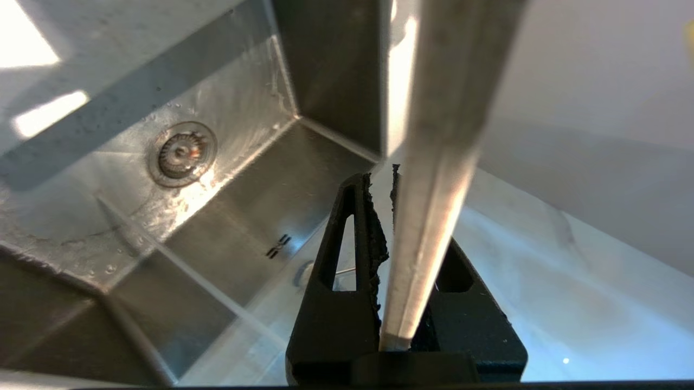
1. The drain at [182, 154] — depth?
The depth is 55.2 centimetres.
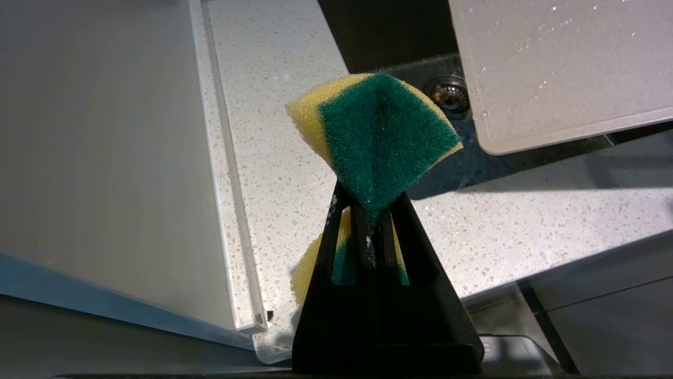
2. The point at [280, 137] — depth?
The depth is 38.5 centimetres.
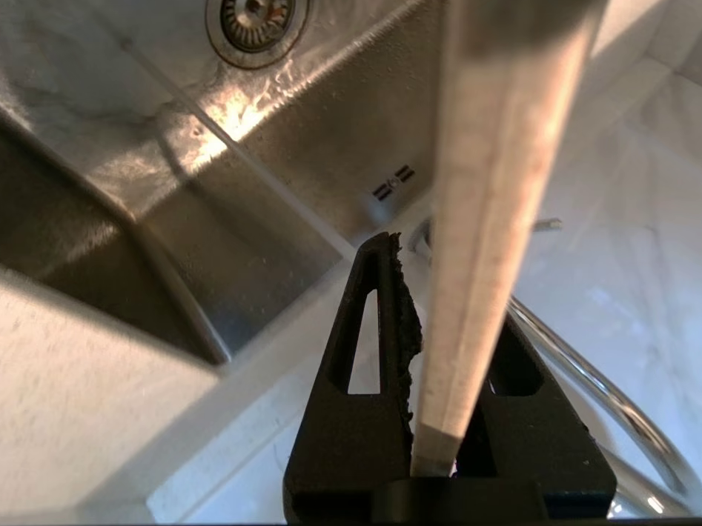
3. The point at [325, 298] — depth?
The depth is 47.4 centimetres.
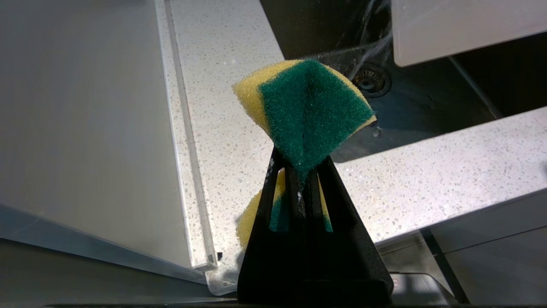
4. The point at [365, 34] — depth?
The depth is 71.5 centimetres.
